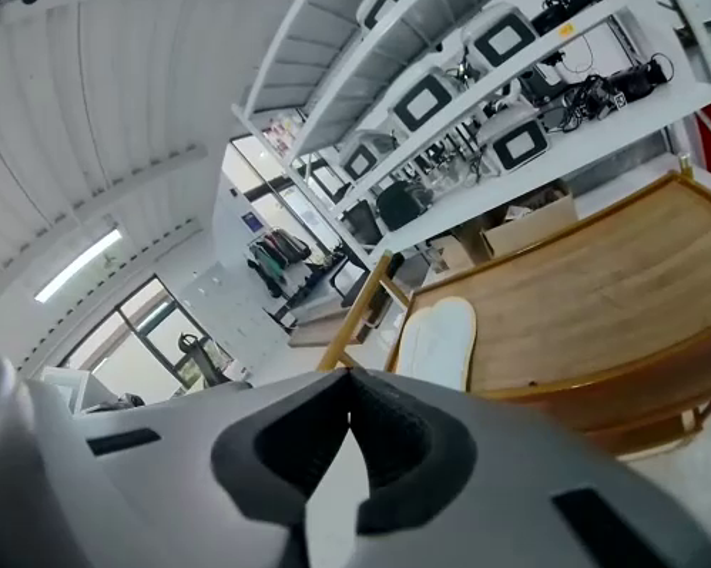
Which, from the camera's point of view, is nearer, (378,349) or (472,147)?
(378,349)

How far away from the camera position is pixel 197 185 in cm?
266.2

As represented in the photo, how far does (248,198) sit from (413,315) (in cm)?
528.0

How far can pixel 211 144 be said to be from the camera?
6.722 ft

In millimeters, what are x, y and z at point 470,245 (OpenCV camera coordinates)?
(616, -197, 1063)

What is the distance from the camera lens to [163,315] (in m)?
3.087

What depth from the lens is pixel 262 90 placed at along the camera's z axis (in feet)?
2.952

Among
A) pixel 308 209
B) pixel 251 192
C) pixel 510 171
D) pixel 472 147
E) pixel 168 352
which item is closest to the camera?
pixel 510 171

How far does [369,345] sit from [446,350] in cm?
161.1

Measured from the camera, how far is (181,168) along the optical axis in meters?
1.910

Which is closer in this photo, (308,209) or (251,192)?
(251,192)

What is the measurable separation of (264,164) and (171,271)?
3.639m

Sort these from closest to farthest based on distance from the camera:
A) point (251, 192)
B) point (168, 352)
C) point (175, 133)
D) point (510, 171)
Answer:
point (510, 171) → point (175, 133) → point (168, 352) → point (251, 192)

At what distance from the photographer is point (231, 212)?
13.061 ft

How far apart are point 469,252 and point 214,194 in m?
3.607

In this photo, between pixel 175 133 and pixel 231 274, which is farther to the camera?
pixel 231 274

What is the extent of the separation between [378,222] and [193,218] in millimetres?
3818

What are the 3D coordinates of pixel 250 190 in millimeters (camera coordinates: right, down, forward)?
(-2552, -2243, 4601)

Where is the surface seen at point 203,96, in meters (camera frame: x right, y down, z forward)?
(-1.518, -1.836, 1.404)

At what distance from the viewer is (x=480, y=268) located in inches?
17.06

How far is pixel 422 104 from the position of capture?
2.332 ft

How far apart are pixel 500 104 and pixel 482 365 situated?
5.076 metres

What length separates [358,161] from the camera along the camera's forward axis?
115.2 cm
